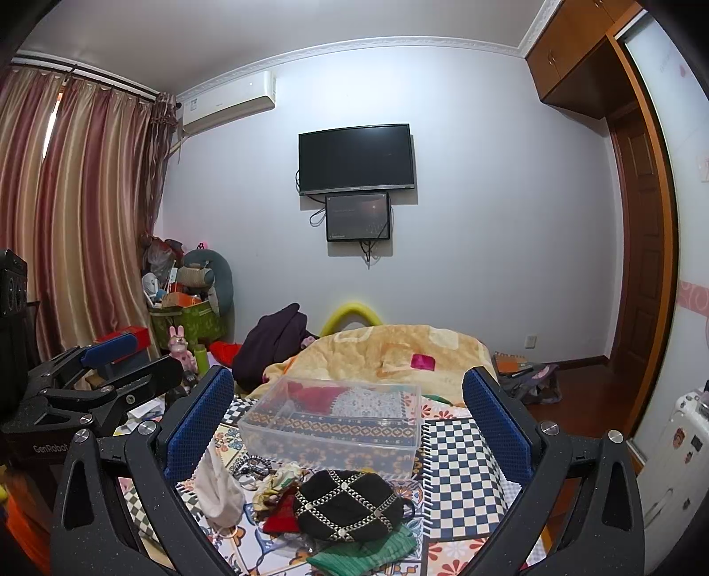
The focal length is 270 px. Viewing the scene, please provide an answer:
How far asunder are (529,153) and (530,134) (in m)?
0.156

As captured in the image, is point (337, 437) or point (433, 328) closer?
point (337, 437)

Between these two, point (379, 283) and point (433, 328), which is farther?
point (379, 283)

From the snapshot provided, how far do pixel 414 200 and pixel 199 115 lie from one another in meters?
1.801

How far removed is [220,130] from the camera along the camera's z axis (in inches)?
68.18

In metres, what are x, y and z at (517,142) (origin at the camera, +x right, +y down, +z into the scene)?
(1.156, -1.023, 1.378)

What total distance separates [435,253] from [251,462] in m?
1.555

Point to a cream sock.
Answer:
(217,487)

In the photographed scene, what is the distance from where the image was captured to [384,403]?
454mm

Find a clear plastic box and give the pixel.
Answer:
[333,425]

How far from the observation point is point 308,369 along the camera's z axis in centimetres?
91.3

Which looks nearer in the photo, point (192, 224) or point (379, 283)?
point (379, 283)

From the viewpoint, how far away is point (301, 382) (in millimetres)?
486

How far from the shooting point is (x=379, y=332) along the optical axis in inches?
40.07

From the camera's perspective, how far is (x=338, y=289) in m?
1.796

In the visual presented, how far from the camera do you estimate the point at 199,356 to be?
110.0 cm

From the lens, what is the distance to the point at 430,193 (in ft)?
5.161

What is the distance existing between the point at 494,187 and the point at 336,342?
4.565 ft

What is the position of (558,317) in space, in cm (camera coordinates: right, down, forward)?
(152.7, 16.8, 154.0)
